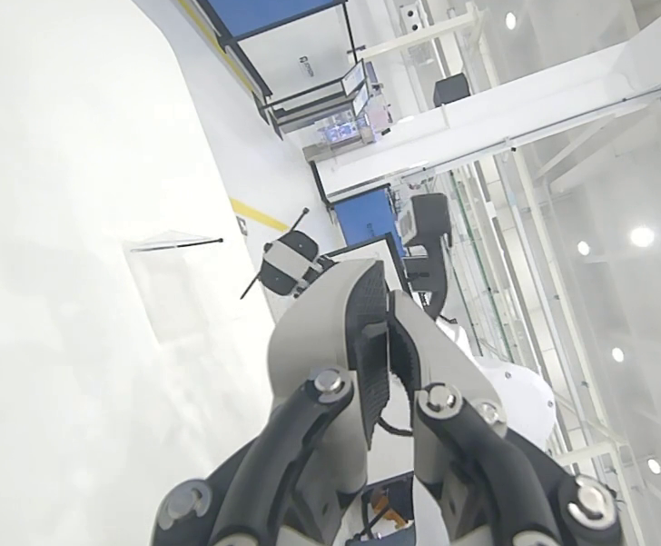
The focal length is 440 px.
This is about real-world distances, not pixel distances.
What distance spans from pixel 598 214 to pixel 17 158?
3.919 m

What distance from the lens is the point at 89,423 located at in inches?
11.64

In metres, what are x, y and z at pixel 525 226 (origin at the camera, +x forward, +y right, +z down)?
(4.430, 2.129, -0.508)

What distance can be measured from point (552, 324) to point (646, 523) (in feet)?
6.961

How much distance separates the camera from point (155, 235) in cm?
46.3

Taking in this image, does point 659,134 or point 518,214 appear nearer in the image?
point 659,134

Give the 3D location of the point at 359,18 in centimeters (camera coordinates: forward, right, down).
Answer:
(418.1, 28.4, -249.1)

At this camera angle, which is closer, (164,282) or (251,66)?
(164,282)

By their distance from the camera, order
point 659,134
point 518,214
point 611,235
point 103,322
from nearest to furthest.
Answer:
point 103,322, point 659,134, point 611,235, point 518,214

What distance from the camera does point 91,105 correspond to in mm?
430

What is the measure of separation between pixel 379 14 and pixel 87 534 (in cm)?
479.6

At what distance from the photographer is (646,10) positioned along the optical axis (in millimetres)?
2328

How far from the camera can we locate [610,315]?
3484mm

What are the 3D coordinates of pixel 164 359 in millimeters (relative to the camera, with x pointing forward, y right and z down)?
(403, -152, 80)

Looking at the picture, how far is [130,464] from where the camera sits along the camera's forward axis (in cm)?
31.5

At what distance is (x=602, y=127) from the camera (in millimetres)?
3030

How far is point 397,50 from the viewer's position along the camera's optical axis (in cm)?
417.7

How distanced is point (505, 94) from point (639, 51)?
0.801m

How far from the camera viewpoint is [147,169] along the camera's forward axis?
1.621 feet

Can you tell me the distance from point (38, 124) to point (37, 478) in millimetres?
262

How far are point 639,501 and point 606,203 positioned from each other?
9.716 ft

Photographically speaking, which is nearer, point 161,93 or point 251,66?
point 161,93

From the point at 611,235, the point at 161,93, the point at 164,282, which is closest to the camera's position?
the point at 164,282
